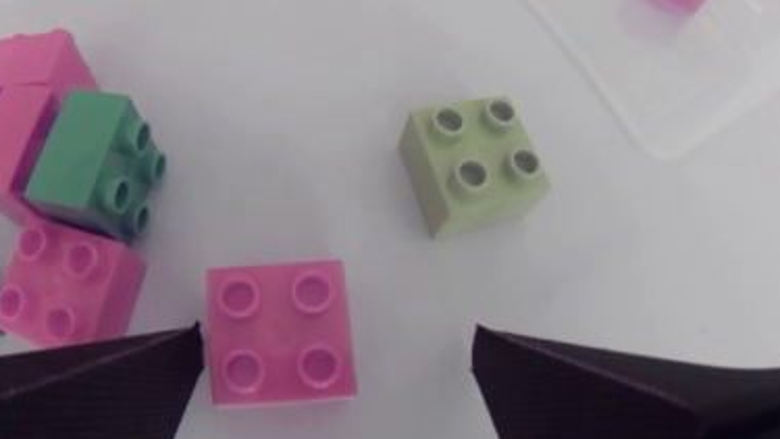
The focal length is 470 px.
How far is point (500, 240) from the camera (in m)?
0.132
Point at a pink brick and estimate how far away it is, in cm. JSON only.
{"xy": [275, 306], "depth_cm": 10.2}
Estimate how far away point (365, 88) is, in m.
0.148
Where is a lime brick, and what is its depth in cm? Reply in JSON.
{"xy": [466, 148], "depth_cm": 12.0}
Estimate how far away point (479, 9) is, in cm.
16.7
